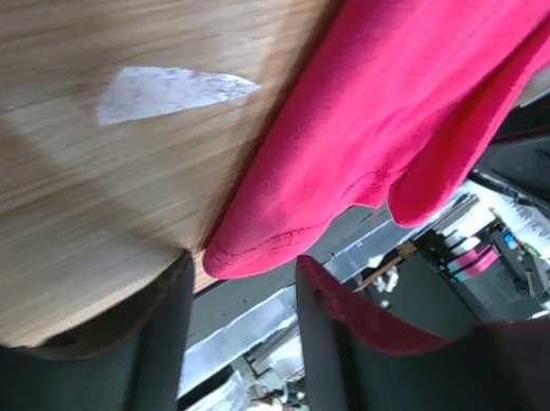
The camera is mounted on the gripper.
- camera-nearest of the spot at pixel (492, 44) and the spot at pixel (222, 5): spot at pixel (222, 5)
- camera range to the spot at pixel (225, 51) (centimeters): 7.0
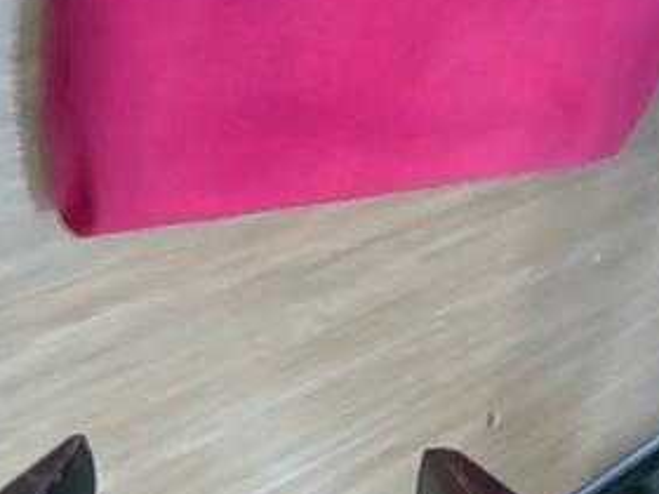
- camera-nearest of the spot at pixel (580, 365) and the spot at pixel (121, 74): spot at pixel (121, 74)
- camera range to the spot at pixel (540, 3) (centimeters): 25.8
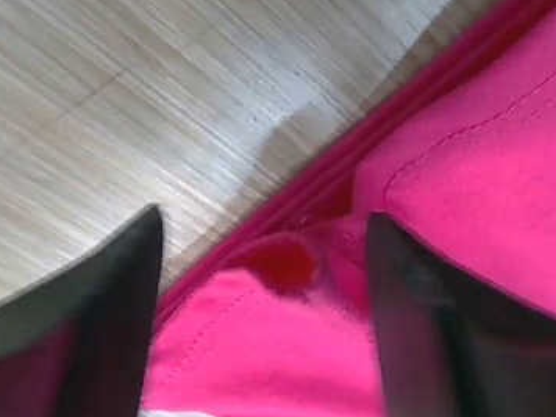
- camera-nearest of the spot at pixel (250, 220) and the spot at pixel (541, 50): spot at pixel (541, 50)
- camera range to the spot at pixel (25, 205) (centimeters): 17.4
